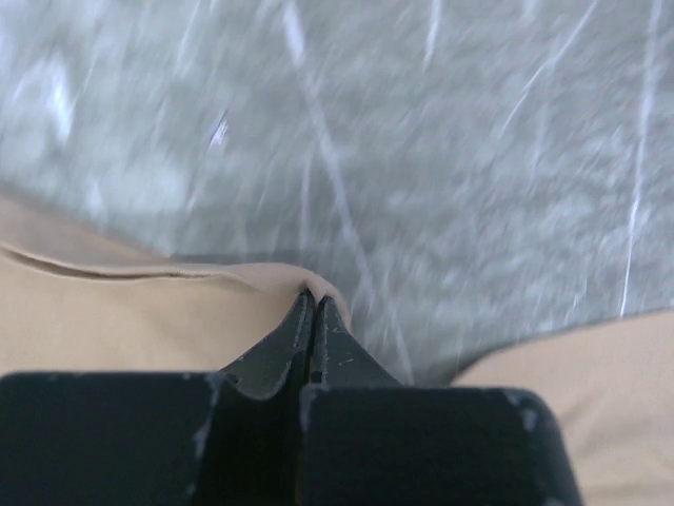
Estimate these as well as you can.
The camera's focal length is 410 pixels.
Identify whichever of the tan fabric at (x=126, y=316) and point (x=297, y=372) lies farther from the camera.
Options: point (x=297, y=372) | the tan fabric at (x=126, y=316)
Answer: the tan fabric at (x=126, y=316)
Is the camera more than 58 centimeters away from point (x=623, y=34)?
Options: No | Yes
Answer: No
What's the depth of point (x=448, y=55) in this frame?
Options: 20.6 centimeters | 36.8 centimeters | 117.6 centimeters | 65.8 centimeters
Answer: 20.6 centimeters
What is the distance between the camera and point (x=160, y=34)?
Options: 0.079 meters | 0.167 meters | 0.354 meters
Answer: 0.167 meters
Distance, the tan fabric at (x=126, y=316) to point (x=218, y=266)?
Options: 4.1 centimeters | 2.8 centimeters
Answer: 4.1 centimeters
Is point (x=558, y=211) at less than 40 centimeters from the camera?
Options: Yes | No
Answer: Yes
